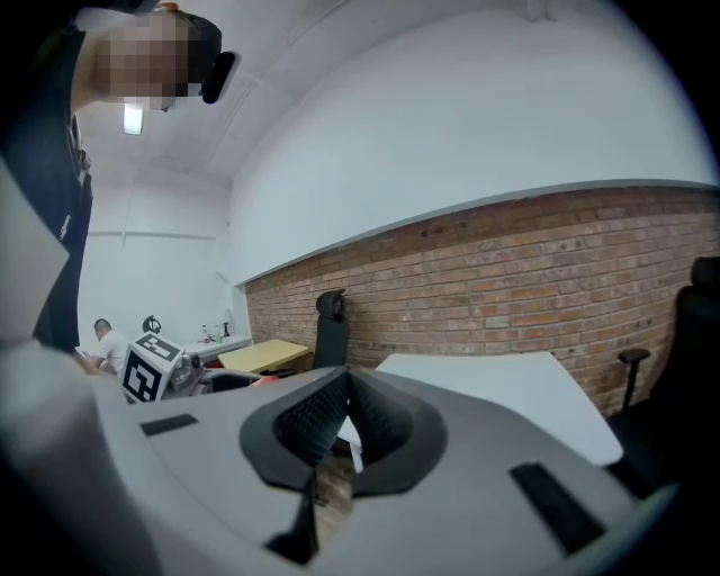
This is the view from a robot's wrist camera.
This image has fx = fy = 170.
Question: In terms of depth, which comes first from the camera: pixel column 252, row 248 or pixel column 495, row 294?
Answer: pixel column 495, row 294

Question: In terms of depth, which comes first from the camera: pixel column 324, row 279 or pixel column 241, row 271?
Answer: pixel column 324, row 279

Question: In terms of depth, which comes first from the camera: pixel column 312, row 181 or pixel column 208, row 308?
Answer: pixel column 312, row 181

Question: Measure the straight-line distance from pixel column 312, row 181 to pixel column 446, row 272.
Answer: approximately 1.05m

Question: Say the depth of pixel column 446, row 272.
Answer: approximately 0.78m

